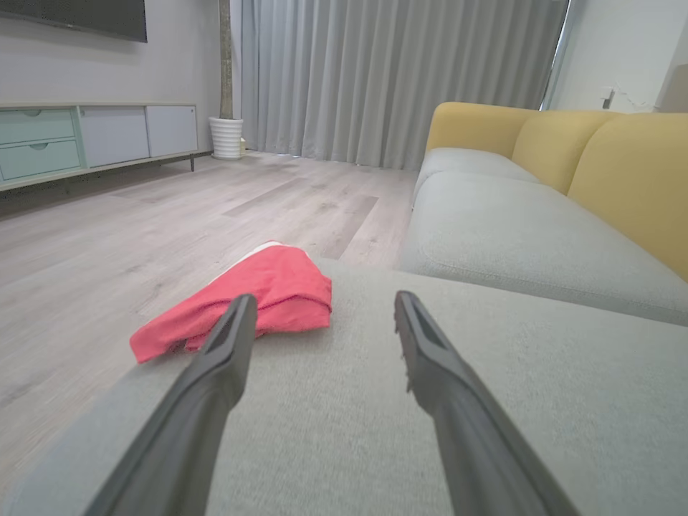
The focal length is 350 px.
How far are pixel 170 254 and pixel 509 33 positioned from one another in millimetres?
3555

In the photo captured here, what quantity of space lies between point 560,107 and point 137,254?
3149 mm

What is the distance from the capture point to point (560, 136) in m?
1.769

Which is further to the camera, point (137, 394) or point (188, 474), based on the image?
point (137, 394)

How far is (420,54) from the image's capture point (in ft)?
11.475

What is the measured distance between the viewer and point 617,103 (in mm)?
1959

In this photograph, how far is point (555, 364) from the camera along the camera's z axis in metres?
0.350

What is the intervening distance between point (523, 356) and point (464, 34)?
3830 millimetres

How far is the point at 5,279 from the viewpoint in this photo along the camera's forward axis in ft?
3.533

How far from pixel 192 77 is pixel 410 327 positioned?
3674mm

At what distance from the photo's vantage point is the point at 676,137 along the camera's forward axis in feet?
3.124

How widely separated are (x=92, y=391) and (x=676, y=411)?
0.961 metres

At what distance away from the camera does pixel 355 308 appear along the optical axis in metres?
0.420

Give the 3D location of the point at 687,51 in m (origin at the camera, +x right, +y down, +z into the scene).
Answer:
(1.467, -0.882, 1.515)

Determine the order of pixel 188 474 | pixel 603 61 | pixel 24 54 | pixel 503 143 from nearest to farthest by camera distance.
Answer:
pixel 188 474, pixel 24 54, pixel 603 61, pixel 503 143

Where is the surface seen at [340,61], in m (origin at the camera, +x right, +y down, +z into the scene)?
(-0.036, -2.014, 3.660)

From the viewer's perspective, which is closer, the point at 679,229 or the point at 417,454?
the point at 417,454

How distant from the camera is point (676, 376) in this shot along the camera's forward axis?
0.347 meters

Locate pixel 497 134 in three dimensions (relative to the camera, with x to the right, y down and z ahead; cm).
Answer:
(116.0, -93.4, 273.9)

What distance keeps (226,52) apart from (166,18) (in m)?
0.616

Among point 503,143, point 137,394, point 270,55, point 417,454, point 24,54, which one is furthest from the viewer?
point 270,55

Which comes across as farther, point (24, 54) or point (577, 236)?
point (24, 54)

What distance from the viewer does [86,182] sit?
2.237m
